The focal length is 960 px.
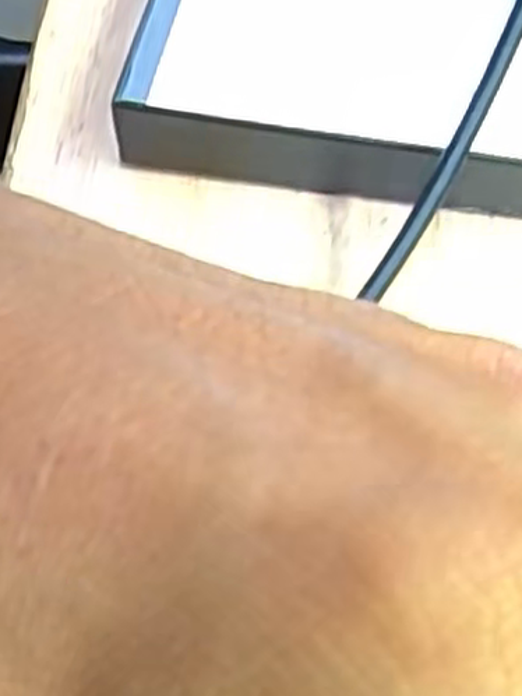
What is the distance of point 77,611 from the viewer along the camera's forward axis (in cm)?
6.6

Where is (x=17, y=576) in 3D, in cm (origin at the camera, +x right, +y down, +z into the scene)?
(-1.7, 1.6, 6.7)

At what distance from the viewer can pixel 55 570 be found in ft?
0.22

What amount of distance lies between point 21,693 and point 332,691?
0.02 meters

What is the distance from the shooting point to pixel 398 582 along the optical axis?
0.06m

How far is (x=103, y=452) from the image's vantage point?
0.07 m

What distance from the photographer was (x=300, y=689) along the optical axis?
0.191ft

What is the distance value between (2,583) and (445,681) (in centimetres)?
3.2

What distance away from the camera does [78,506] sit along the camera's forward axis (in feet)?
0.22

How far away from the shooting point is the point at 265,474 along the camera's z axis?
64 mm

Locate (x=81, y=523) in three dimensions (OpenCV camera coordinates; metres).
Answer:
(-0.013, 0.012, 0.067)

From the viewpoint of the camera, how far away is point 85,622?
66 millimetres

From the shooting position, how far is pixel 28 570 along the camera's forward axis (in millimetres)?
67

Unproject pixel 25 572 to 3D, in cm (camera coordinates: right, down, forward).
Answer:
(-1.7, 1.6, 6.7)
